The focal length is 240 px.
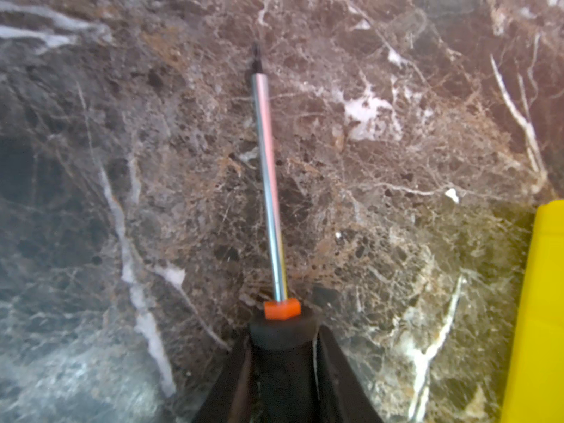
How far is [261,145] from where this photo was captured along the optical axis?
4.06 inches

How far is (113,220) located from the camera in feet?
0.302

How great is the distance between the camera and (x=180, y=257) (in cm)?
9.6

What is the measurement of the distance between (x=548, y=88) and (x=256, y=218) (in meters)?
0.203

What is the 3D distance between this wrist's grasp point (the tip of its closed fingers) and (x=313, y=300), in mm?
21

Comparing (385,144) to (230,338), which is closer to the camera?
(230,338)

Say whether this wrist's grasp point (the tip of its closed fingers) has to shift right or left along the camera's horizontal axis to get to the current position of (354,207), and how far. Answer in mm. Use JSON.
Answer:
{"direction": "right", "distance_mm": 34}

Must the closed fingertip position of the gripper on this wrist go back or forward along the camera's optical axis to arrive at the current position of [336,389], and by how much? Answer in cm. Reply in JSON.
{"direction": "back", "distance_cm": 3.1}

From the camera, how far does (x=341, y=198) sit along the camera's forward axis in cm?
11.3

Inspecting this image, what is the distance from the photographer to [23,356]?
3.30 inches

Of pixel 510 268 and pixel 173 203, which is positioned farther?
pixel 510 268

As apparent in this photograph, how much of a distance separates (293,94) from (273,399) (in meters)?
0.114

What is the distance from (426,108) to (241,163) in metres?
0.104

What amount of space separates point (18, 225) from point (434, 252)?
177mm

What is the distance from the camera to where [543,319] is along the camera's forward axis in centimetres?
11.9

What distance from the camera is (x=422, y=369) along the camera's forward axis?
117mm

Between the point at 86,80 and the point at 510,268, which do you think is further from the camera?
the point at 510,268

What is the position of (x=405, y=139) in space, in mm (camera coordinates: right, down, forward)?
(65, -35, 122)

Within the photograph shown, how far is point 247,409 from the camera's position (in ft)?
0.250

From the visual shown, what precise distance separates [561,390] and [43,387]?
20.9 centimetres

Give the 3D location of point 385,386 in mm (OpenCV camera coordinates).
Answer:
(48, 76, 112)

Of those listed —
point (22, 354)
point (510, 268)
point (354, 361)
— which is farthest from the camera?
point (510, 268)

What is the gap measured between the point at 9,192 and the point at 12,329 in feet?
0.145

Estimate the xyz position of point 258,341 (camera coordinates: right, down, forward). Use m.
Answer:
(-0.008, 0.042, 0.083)

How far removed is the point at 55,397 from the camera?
8.5 cm

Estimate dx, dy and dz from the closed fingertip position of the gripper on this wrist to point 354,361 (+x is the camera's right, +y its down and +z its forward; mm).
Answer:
(33, 15, 14)

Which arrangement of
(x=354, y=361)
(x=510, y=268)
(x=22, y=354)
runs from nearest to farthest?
1. (x=22, y=354)
2. (x=354, y=361)
3. (x=510, y=268)
